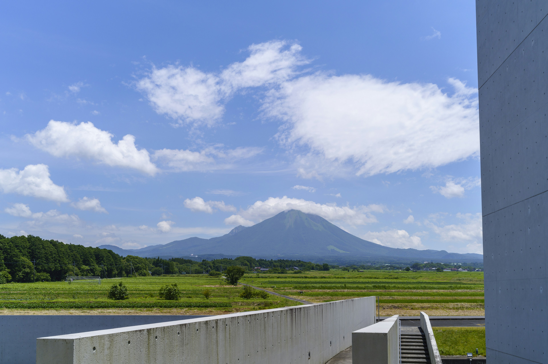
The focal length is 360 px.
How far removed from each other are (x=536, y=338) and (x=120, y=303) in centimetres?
4270

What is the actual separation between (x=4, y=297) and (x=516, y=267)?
59.5m

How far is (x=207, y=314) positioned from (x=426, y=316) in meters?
22.0

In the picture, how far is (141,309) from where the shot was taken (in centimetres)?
3991

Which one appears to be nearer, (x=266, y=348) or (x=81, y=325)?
(x=266, y=348)

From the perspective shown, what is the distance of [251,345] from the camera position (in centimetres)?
722

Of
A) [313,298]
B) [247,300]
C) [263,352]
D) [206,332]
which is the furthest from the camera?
[313,298]

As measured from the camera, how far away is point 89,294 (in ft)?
179

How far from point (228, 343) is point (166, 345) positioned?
5.88 feet

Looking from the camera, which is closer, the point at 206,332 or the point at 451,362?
the point at 206,332

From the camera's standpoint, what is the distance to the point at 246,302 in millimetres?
45594

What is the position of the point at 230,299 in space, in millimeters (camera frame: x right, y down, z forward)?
(-5774, 15615, 48406)

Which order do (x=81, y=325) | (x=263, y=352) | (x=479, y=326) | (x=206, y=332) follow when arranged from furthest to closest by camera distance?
1. (x=479, y=326)
2. (x=81, y=325)
3. (x=263, y=352)
4. (x=206, y=332)

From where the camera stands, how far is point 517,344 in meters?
7.36

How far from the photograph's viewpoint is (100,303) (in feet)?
133

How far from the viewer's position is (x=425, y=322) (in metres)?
18.7

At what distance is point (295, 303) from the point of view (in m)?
49.0

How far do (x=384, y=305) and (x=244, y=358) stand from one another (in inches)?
1847

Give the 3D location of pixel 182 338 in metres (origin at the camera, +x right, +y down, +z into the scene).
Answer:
(-1.32, 2.28, 5.29)

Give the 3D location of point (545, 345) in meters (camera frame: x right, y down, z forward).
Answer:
(4.68, 2.82, 6.28)

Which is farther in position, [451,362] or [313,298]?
[313,298]

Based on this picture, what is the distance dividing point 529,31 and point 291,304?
150ft

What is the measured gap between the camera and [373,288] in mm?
70000
